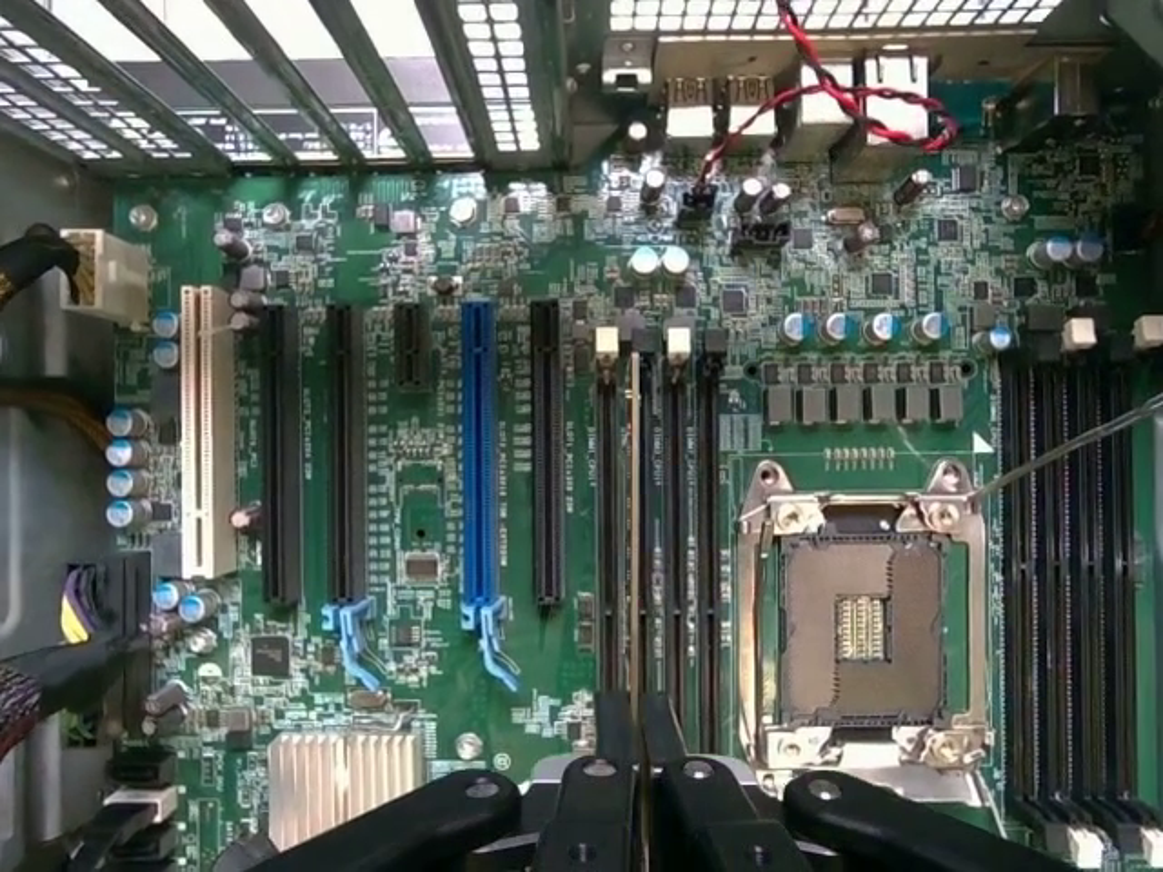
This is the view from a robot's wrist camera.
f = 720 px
the empty processor socket - width (centimetres) = 4.9
dist the empty processor socket seen at (860,625) to the slot bank seen at (675,527) (centimetres) = 6.5
